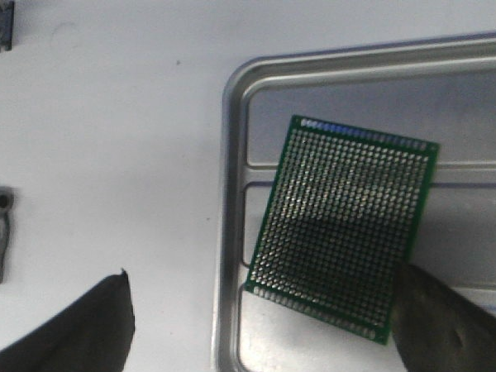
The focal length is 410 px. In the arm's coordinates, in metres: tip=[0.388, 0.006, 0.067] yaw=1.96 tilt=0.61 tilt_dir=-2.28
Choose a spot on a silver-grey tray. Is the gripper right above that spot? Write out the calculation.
Silver-grey tray: pixel (450, 93)
Where the gripper would land: (304, 288)
Error right in the picture ≈ 0.061 m
Error up in the picture ≈ 0.074 m
Picture right, in the arm's axes = (cos(yaw), sin(yaw)) = (cos(1.96), sin(1.96)) = (-0.379, 0.925)
Picture up, in the arm's axes = (-sin(yaw), cos(yaw)) = (-0.925, -0.379)
Move = error right * picture right + error up * picture up = 0.061 * (-0.379, 0.925) + 0.074 * (-0.925, -0.379) = (-0.092, 0.028) m
New position = tip + move = (0.388, 0.006) + (-0.092, 0.028) = (0.296, 0.034) m
Distance to move = sqrt((-0.092)^2 + 0.028^2) = 0.096 m
Lined up (within 0.02 m)? 0.096 >= 0.02, so no
